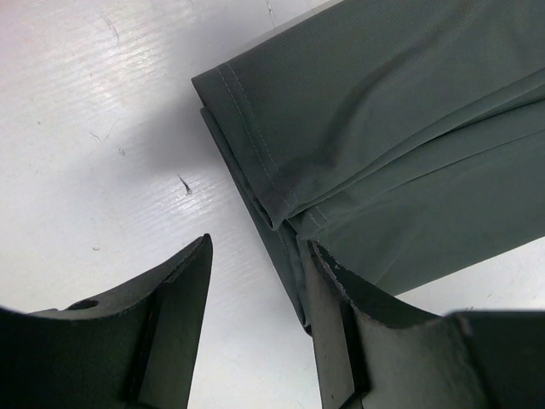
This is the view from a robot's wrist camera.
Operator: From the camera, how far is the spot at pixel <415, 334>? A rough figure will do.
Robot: 4 centimetres
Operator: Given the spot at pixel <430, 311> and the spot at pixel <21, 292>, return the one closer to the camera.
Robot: The spot at pixel <21, 292>
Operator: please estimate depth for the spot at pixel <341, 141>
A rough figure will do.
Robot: 20 centimetres
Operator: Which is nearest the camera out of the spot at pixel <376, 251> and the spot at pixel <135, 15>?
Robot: The spot at pixel <135, 15>
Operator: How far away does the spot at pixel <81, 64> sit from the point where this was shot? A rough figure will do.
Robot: 17 centimetres
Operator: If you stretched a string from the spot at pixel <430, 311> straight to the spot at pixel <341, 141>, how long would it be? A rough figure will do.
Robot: 20 centimetres
